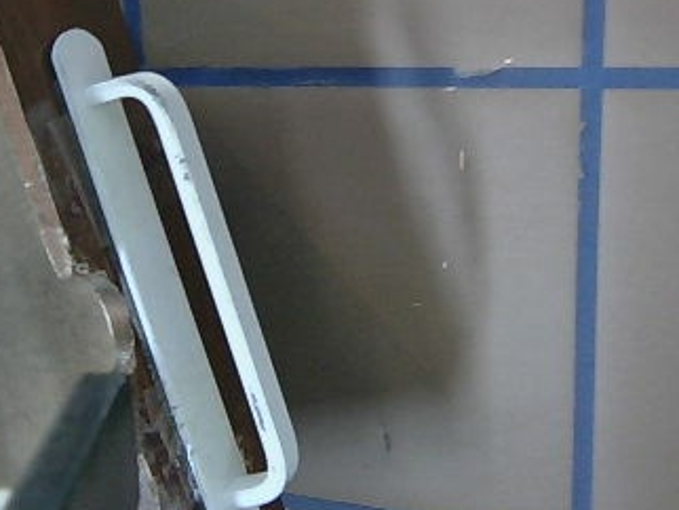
the white handle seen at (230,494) in-plane fingertip correction: left: 6.2 centimeters; down: 12.6 centimeters
forward distance from fingertips along the approach axis to the white handle: 17.9 centimeters
